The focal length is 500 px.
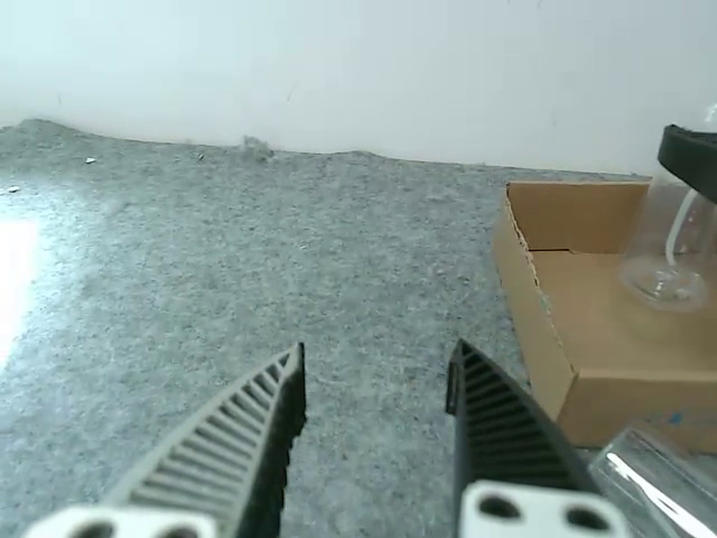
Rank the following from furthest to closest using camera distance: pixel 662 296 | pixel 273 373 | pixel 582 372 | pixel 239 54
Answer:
pixel 239 54 → pixel 662 296 → pixel 582 372 → pixel 273 373

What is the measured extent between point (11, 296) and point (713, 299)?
53.8 cm

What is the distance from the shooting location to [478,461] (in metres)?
0.093

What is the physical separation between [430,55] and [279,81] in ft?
0.550

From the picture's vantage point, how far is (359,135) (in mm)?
584

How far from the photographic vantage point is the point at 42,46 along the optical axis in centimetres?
58.1

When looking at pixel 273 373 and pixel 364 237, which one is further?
pixel 364 237

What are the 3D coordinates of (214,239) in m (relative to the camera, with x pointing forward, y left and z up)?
(0.454, 0.129, 0.031)

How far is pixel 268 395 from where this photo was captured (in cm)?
10.6

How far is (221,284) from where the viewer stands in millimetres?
408

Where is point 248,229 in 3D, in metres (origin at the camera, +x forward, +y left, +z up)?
(0.465, 0.101, 0.041)

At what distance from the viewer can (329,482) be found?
28.4 cm

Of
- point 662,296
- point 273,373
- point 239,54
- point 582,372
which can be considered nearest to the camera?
point 273,373

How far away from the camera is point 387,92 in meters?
0.545

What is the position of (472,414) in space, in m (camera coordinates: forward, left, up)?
(0.107, -0.024, -0.030)

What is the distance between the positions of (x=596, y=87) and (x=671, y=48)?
7.0 centimetres

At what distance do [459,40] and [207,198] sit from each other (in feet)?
0.964

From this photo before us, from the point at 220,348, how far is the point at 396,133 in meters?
0.335

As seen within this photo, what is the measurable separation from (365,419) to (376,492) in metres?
0.046

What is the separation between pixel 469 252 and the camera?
0.435m

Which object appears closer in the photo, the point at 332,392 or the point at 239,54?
the point at 332,392

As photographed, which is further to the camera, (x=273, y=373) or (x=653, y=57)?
(x=653, y=57)

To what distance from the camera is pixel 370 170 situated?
1.756 ft
